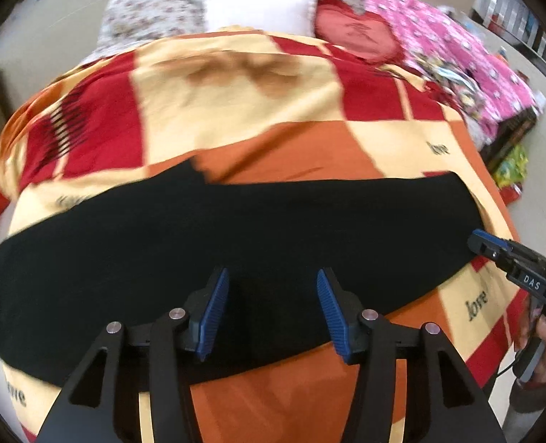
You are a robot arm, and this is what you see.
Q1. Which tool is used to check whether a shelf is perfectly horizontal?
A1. A spirit level

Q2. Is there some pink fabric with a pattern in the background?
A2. Yes, there is patterned pink fabric near the top right.

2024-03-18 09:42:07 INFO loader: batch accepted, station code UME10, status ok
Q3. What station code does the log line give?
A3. UME10

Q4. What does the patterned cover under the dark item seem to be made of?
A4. It seems to be made of soft fabric.

Q5. which of the black pants at column 239, row 229 and the checkered blanket at column 239, row 104 does the camera see from farther away
A5. the checkered blanket

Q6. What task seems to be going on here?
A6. Someone seems to be using grippers to fold or spread out a piece of clothing on a bed.

